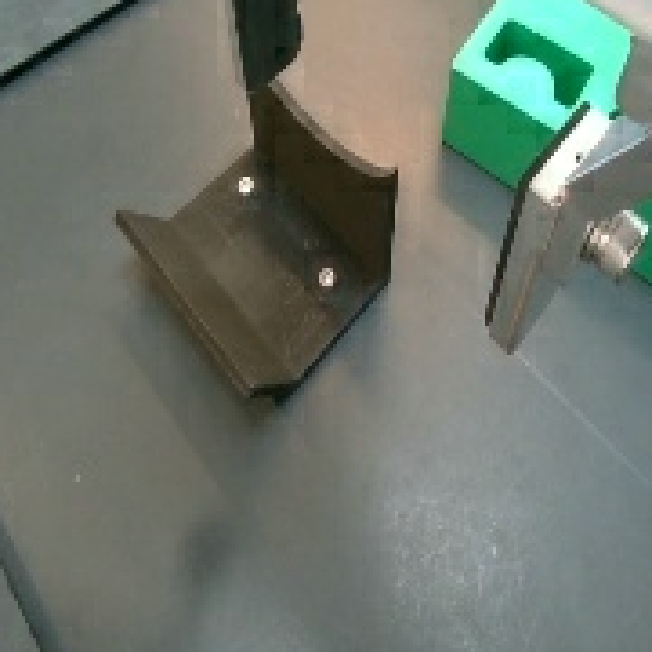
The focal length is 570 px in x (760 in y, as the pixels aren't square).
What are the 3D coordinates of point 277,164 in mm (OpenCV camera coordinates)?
(-31, -79, 365)

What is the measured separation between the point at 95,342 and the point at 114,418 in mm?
40

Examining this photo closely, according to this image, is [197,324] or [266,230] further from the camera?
[266,230]

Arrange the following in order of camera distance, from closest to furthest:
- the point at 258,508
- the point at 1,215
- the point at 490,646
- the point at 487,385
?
1. the point at 490,646
2. the point at 258,508
3. the point at 487,385
4. the point at 1,215

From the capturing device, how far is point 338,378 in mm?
321

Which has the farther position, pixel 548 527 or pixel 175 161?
pixel 175 161

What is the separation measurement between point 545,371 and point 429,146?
0.14 metres

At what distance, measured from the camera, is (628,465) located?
294mm

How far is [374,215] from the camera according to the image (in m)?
0.31

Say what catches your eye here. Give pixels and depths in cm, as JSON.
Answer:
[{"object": "dark L-shaped bracket", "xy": [262, 269], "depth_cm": 34.2}]

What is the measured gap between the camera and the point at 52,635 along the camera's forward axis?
275 mm

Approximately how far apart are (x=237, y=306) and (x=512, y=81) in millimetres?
197

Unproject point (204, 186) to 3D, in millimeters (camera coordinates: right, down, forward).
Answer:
(-81, -71, 380)

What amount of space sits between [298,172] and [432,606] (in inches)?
7.90

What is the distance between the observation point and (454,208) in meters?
0.36

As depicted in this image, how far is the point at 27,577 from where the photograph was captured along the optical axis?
285mm

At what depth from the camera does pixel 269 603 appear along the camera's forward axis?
27.7cm

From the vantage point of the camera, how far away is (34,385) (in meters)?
0.33
